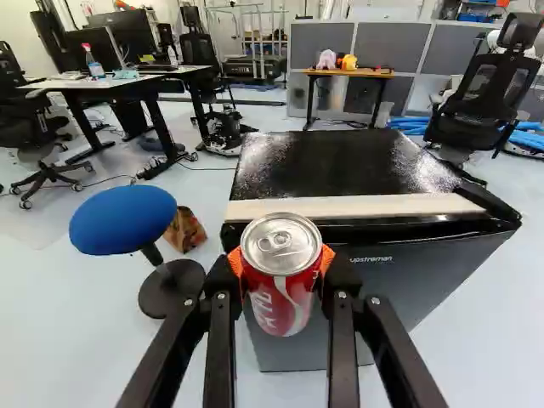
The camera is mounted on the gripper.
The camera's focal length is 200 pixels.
Q1. Does the fridge door at [408, 280] appear closer to the camera than the brown bag at [185, 230] in this picture? Answer in JSON.
A1. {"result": true}

Q2. Range to the surface at [128, 93], in inches? Answer in JSON.
A2. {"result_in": 53.6}

Q3. What's the distance from my viewpoint to the surface at [205, 187], in inches? Answer in JSON.
A3. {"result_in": 71.9}

Q4. Need the closer of the surface at [160, 362] and the surface at [498, 69] to the camera. Answer in JSON.
A4. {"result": "surface at [160, 362]"}

Q5. If I'm looking through this camera, how far away is the surface at [100, 10], in inches? Answer in JSON.
A5. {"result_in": 181.5}

Q6. Which one is more in the foreground, the surface at [361, 364] or the surface at [473, 60]? Answer in JSON.
A6. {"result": "surface at [361, 364]"}

Q7. How far are the fridge door at [408, 280] and the surface at [361, 364] from each other, in inches? Answer in JSON.
A7. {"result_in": 25.4}

